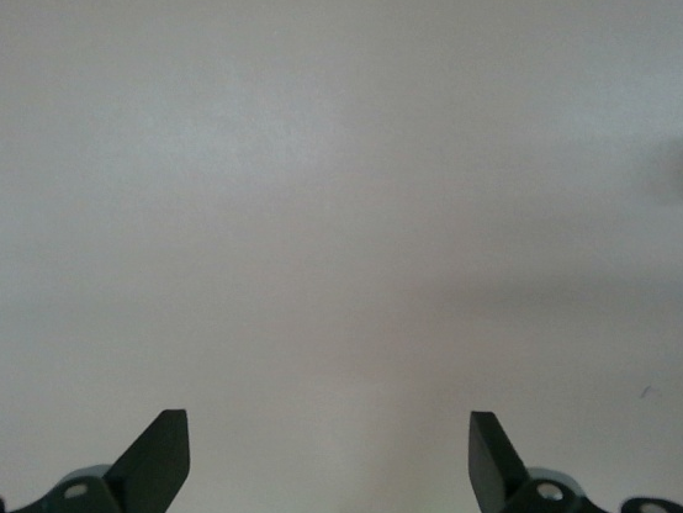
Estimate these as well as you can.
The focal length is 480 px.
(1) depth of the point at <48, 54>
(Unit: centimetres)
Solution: 63.2
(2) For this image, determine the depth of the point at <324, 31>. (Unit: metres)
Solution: 0.592
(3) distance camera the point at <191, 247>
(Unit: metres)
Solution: 0.659
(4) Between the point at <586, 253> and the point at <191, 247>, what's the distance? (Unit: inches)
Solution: 20.6
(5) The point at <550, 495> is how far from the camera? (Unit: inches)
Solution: 4.0
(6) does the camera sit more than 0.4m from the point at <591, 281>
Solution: Yep
